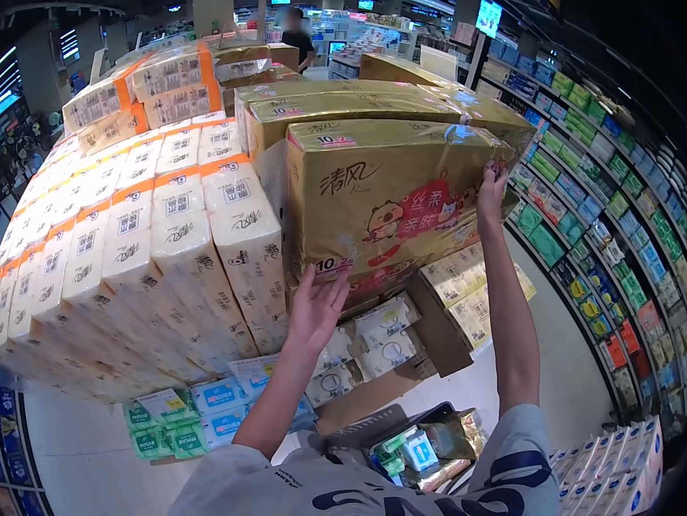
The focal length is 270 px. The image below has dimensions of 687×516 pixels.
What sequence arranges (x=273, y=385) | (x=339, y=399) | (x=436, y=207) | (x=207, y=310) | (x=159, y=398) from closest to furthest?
(x=273, y=385) → (x=207, y=310) → (x=436, y=207) → (x=159, y=398) → (x=339, y=399)

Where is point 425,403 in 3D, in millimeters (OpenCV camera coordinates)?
(512, 867, 1373)

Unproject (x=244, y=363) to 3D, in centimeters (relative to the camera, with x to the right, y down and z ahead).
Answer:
(-26.6, 28.8, 64.5)

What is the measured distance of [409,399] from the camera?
55.83 inches

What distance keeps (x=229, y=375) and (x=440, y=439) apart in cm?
91.3

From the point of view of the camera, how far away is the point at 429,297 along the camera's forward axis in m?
0.764

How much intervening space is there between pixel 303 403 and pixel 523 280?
883 mm

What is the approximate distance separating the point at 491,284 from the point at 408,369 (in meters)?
0.670

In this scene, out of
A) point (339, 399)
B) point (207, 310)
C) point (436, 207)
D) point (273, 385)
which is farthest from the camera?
point (339, 399)

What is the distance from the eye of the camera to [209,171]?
15.40 inches

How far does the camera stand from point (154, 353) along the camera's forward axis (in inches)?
16.72

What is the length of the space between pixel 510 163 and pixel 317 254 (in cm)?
75.4

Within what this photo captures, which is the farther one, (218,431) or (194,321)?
(218,431)

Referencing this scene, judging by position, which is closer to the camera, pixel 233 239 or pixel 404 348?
pixel 233 239

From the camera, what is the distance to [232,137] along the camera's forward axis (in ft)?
1.558

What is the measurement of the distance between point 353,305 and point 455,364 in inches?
14.66

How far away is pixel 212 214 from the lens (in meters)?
0.336

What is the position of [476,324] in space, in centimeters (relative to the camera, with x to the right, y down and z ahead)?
(38.9, 19.0, 68.3)

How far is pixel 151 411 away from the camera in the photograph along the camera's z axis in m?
0.572

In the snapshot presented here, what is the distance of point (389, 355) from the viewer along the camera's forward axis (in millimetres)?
805

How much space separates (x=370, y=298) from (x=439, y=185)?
44.4cm

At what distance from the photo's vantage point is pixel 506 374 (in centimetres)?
30.6

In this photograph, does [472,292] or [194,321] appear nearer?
[194,321]
